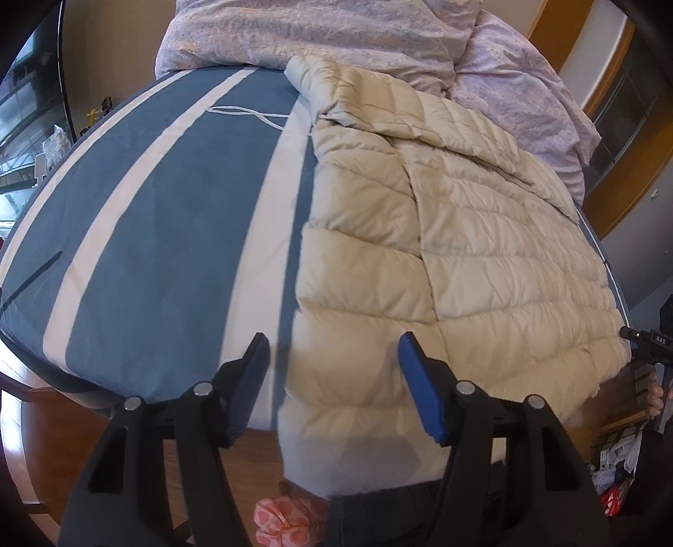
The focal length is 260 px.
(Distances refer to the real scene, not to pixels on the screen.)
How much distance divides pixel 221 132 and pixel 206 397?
24.8cm

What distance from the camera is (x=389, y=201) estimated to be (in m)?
0.16

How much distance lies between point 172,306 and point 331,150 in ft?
0.53

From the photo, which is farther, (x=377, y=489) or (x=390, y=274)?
(x=390, y=274)

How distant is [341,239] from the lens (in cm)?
14.0

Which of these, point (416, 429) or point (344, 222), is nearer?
point (416, 429)

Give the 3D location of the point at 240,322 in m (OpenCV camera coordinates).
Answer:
(-0.051, 0.026, 0.129)

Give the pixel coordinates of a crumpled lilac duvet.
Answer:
[357,38]

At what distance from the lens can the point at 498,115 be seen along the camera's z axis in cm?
42.6

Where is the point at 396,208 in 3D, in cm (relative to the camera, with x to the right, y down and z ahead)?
(3.9, -4.2, 15.8)

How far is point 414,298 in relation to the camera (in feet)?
0.47

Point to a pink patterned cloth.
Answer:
(291, 521)

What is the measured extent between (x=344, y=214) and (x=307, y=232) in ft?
0.08

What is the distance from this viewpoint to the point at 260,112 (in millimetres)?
254

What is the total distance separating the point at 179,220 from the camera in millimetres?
151

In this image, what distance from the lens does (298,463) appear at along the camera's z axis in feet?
0.31

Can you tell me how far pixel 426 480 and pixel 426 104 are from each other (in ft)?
1.33

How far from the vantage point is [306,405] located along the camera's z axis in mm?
102

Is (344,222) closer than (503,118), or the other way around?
(344,222)
